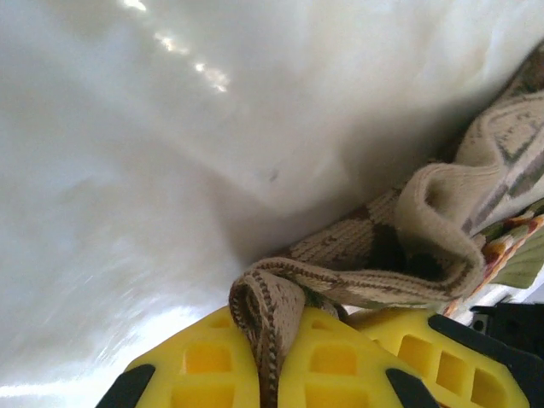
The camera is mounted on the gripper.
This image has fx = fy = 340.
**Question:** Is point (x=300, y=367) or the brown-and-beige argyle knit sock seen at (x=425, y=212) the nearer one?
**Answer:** Point (x=300, y=367).

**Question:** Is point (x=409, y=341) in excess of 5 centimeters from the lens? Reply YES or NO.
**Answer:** YES.

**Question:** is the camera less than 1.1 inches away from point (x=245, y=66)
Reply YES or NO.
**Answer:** NO.

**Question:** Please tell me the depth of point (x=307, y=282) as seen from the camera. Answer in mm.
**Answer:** 90 millimeters.

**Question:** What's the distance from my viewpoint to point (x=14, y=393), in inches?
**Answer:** 3.4 inches.

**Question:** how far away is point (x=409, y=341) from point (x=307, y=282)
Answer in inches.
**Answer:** 2.0 inches.

